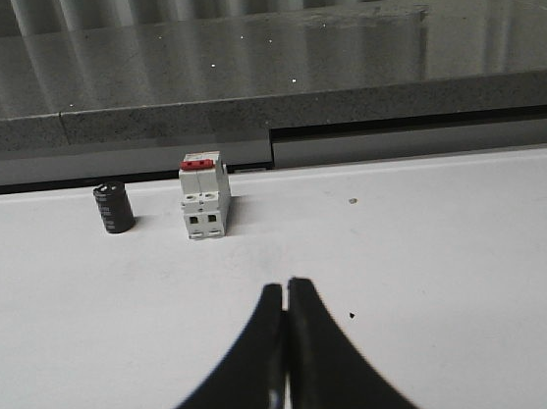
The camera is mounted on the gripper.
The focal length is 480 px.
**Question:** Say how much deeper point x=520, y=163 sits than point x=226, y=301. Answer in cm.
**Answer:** 13.9

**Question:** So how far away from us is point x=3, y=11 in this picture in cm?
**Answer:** 108.9

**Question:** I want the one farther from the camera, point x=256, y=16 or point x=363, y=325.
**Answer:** point x=256, y=16

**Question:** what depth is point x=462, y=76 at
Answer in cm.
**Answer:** 51.3

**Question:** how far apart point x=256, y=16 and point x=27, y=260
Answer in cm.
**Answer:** 72.8

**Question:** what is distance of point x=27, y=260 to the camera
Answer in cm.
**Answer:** 47.0

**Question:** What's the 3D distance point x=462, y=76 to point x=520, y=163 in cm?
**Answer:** 11.6

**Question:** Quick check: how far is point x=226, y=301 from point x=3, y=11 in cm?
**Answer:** 103.5

